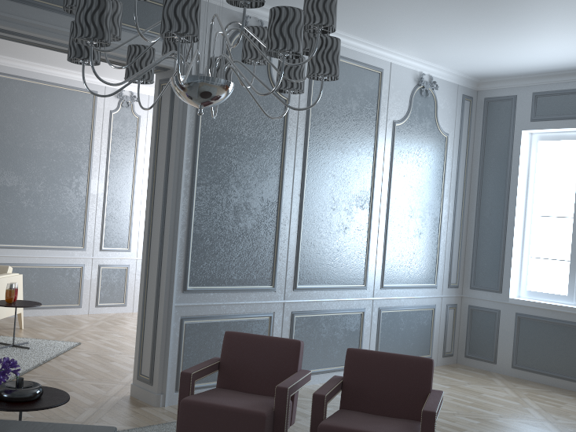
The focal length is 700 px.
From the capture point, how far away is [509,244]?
647cm

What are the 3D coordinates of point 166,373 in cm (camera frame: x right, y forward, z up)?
(-79, 450, -102)

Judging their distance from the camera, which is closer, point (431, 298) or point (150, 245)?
point (150, 245)

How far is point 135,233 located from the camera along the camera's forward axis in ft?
27.7

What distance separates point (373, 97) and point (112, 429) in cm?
376

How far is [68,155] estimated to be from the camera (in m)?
7.81

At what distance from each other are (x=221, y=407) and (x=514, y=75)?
4.47m

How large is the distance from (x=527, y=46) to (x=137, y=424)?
3968 millimetres

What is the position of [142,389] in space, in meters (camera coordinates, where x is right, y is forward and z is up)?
(-0.96, 4.59, -1.15)

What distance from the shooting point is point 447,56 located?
5917 millimetres

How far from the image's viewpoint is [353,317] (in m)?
5.72

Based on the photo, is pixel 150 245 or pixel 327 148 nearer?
pixel 150 245

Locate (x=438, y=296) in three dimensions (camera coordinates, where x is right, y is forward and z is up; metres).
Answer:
(1.41, 6.53, -0.75)

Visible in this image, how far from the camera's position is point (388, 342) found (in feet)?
19.9

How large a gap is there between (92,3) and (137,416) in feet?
9.24

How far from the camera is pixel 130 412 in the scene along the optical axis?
14.1 feet

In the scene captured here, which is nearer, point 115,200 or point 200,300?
point 200,300

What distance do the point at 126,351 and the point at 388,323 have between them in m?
2.32

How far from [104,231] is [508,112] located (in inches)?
183

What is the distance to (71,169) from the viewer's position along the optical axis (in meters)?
7.84

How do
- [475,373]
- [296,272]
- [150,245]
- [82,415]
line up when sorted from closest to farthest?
[82,415] → [150,245] → [296,272] → [475,373]

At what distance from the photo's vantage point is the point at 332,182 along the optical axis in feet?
18.0

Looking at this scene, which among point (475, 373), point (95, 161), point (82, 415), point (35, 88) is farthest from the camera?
point (95, 161)
